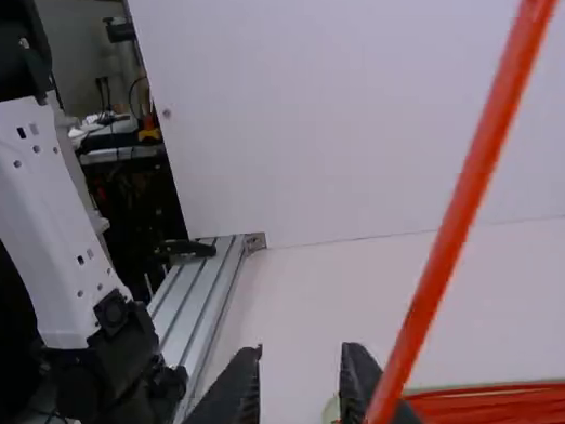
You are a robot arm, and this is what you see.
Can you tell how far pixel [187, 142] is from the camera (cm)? 80.9 cm
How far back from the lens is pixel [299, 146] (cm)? 78.9 cm
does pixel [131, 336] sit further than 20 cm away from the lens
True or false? true
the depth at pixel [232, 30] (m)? 0.725 m
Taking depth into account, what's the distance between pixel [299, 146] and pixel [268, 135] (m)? 0.059 m
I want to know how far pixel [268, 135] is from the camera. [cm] 78.7 cm
